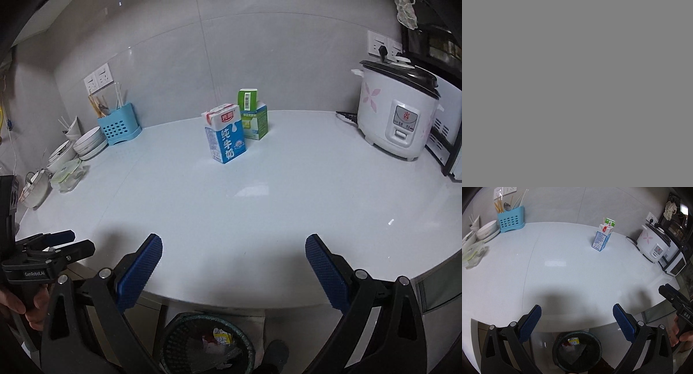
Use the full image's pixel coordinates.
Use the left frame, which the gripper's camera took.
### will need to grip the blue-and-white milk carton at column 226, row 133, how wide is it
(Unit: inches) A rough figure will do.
~3 in.

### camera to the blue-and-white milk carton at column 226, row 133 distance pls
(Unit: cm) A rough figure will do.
~33 cm.

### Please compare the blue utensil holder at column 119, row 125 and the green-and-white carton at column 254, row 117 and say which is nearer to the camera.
The green-and-white carton.

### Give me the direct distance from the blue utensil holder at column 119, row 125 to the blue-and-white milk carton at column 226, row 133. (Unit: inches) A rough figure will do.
~18 in.

